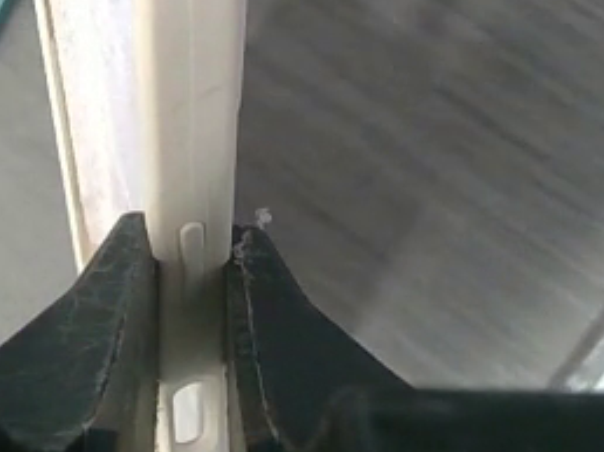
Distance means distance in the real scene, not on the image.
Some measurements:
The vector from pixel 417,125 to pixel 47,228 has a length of 100 millimetres.
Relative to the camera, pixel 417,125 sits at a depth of 209 millimetres.
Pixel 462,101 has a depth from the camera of 206 millimetres.
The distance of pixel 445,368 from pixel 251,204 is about 59 millimetres.
